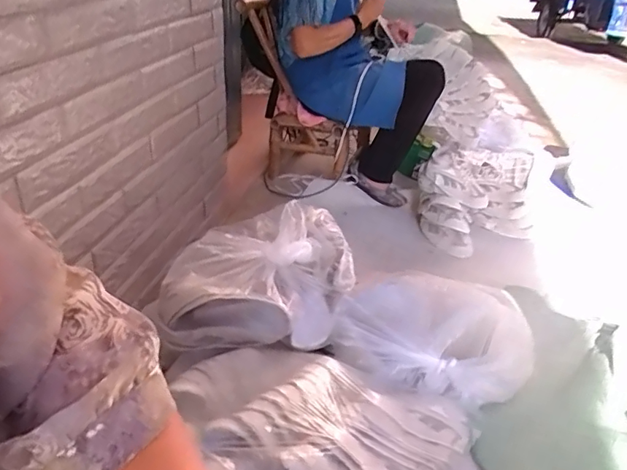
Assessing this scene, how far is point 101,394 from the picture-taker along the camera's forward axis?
0.229m

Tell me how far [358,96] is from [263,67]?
37.9cm

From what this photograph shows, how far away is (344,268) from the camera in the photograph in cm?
98.7

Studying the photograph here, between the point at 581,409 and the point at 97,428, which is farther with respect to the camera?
the point at 581,409

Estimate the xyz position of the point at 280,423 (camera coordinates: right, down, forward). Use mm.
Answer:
(-46, 263, 718)

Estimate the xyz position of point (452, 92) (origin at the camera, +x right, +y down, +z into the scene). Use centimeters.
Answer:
(44.9, -46.1, 169.0)

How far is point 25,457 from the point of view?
0.214 meters

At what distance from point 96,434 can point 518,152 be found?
1.927 metres

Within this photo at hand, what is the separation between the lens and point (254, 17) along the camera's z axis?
1.679 meters

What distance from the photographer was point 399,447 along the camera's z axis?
76.2 centimetres

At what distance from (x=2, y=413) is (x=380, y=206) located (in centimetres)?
154.3

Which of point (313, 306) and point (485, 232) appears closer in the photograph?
point (313, 306)

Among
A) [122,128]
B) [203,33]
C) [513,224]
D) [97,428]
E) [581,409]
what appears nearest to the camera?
[97,428]

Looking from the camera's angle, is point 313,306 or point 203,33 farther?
point 203,33

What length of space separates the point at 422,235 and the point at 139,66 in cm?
97.6

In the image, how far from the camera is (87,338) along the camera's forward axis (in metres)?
0.250

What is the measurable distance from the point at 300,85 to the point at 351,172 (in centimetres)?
33.2

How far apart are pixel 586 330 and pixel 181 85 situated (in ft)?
3.495

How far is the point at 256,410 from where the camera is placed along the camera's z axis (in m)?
0.737

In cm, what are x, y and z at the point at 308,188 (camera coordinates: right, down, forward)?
(-1.9, -16.4, 182.9)

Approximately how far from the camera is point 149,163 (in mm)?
1070

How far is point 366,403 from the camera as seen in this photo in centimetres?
79.0

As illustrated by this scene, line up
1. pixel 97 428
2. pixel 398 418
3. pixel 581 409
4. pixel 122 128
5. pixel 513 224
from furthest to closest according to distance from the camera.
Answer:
pixel 513 224, pixel 581 409, pixel 122 128, pixel 398 418, pixel 97 428
